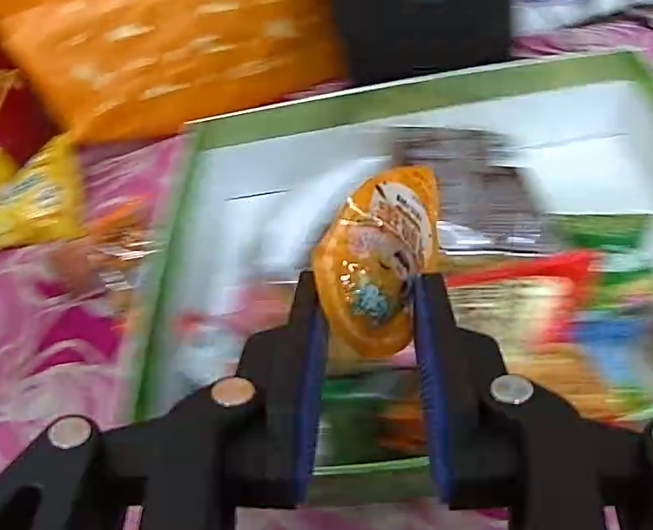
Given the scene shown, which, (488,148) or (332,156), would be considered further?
(332,156)

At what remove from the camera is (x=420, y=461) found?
16.5 centimetres

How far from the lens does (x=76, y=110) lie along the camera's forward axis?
374 millimetres

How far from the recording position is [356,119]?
305 mm

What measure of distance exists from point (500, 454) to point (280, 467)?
1.23 inches

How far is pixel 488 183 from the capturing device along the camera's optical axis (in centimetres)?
26.4

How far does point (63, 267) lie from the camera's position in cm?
33.1

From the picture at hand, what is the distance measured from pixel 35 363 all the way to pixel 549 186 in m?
0.339

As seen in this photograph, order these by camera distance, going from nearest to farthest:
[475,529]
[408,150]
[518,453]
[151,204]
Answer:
[518,453]
[475,529]
[408,150]
[151,204]

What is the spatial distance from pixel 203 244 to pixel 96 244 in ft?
0.240

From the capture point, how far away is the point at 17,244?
1.229ft

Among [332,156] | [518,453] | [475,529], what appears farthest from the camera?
[332,156]

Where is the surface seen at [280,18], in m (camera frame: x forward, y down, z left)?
(0.379, -0.187, 0.037)

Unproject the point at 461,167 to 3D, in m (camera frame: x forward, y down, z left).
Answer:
(0.266, -0.049, -0.069)

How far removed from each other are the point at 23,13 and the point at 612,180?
0.428 meters

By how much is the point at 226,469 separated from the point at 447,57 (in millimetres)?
298

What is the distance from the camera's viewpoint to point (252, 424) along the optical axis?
8.1 centimetres

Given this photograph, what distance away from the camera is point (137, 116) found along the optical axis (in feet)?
1.289

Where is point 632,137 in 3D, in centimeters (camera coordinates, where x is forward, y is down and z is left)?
(29.7, -7.5, -19.6)

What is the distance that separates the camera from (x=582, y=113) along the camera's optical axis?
299 mm

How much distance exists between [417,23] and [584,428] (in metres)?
0.281

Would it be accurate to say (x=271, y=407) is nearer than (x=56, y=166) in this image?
Yes

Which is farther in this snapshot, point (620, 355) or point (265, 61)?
point (265, 61)
